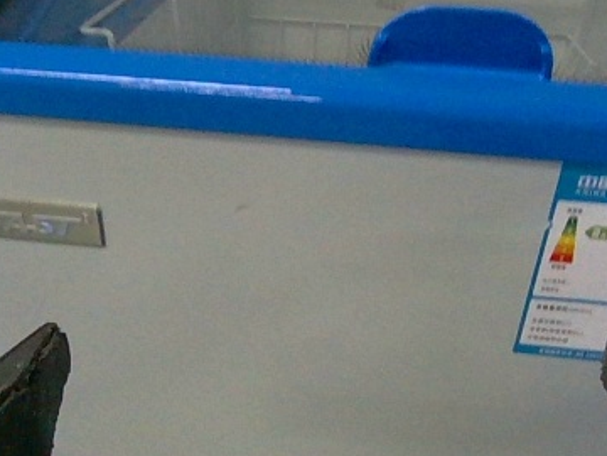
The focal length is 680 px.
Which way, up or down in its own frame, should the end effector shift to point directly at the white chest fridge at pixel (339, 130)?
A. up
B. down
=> B.
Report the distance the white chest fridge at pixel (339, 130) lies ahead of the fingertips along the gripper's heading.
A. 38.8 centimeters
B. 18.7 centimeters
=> B.
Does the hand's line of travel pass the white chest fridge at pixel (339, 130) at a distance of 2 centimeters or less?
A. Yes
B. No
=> B.
